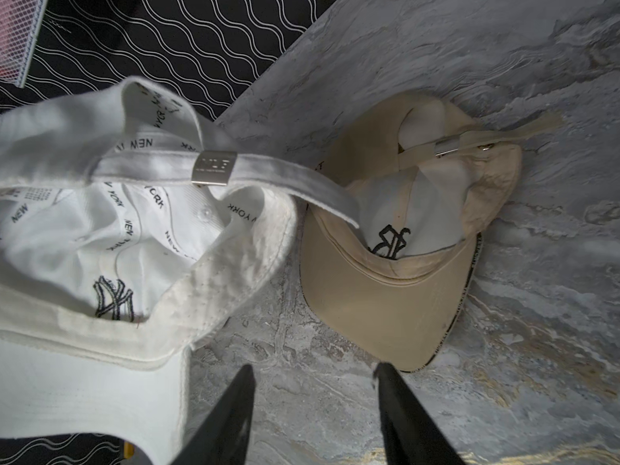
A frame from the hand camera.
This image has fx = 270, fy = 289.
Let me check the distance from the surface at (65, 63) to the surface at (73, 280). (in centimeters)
55.2 centimeters

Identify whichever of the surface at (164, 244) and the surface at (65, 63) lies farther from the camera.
the surface at (65, 63)

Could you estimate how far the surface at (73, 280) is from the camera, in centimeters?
22.6 centimeters

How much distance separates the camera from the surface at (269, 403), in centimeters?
37.7 centimeters

